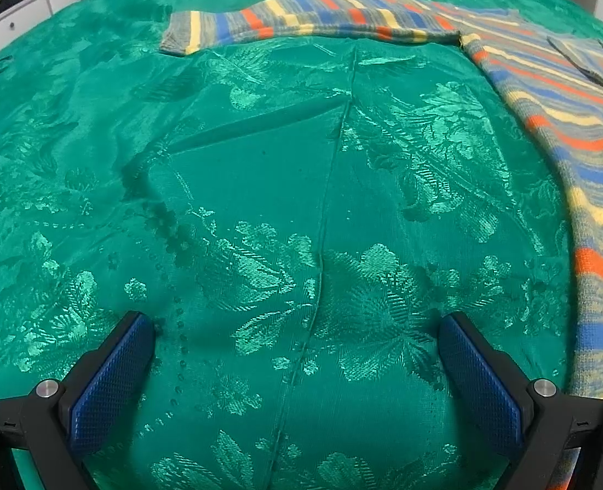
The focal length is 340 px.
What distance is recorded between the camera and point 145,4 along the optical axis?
11.63 inches

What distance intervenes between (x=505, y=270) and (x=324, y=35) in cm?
19.9

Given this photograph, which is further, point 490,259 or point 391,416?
point 490,259

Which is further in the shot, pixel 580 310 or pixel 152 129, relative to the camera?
pixel 152 129

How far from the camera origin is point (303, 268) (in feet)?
0.33

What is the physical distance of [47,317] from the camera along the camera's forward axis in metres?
0.09

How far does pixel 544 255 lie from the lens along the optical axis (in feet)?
0.34

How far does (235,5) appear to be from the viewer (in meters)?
0.26

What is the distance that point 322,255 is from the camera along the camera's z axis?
0.10 m

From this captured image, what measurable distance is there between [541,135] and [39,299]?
0.23 meters

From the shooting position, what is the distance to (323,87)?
0.16 m

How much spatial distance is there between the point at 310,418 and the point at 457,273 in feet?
0.21

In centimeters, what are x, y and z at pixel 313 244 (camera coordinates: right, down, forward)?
(0.4, 0.0, 10.6)

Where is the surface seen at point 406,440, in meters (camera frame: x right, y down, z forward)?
(0.028, 0.053, 0.077)

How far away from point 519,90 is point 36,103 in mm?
328

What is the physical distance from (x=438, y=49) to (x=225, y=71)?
0.15 metres

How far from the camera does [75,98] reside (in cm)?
16.8

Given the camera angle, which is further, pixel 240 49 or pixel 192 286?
pixel 240 49

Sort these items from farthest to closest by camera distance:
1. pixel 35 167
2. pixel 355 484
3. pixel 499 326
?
1. pixel 35 167
2. pixel 499 326
3. pixel 355 484

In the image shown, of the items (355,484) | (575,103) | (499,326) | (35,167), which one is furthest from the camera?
(575,103)

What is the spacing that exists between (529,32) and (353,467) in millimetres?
402

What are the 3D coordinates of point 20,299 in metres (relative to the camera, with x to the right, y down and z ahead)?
(-0.102, 0.023, 0.090)

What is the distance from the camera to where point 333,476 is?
7.2cm
